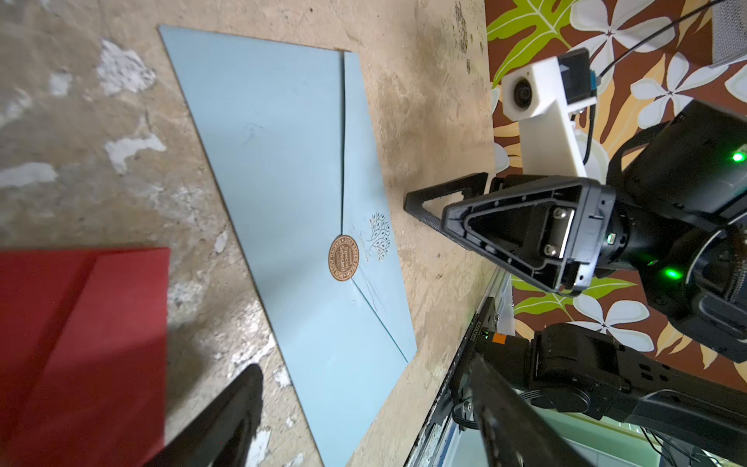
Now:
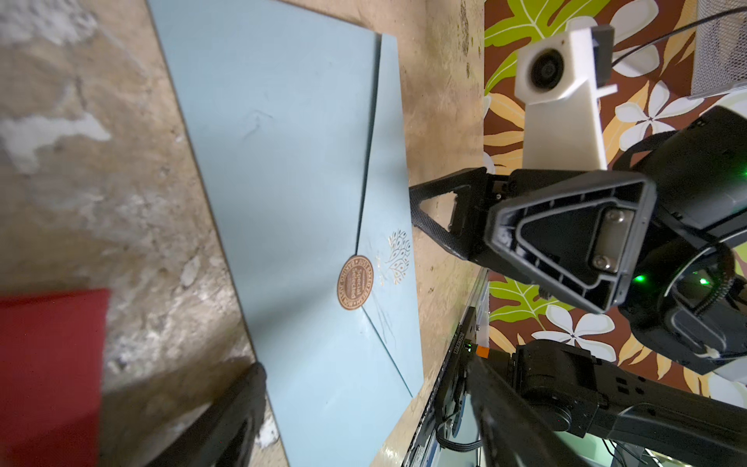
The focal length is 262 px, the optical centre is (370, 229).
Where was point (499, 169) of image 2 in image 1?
[513, 159]
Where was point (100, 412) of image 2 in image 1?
[166, 333]
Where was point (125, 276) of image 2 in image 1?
[178, 242]
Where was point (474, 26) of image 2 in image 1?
[473, 23]
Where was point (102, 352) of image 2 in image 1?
[167, 292]
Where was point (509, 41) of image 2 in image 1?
[514, 32]
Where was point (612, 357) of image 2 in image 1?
[648, 346]
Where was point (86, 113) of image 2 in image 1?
[151, 134]
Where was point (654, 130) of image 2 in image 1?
[674, 104]
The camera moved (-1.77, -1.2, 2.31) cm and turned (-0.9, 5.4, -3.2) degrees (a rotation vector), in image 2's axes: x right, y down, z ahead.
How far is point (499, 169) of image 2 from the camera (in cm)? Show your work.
Same point in image 1: (513, 159)
Lens distortion: small
Without the rotation = (513, 159) rotated by (0.9, -5.4, 3.2) degrees = (486, 165)
Shift in x = 486 - 499 = -13 px
Pixels from centre = 486 - 370 = 116 px
Depth = (focal length * move right - pixels from centre * move ahead) / shift = (262 * (-1.77) - 116 * 2.31) / (-13) = (-463.74 - 267.96) / (-13) = -731.7 / (-13) = 56.3 cm
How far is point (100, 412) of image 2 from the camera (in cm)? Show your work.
Same point in image 1: (166, 333)
Lens distortion: small, but non-square pixels can throw off triangulation
Depth by eye ~ 6.1 cm
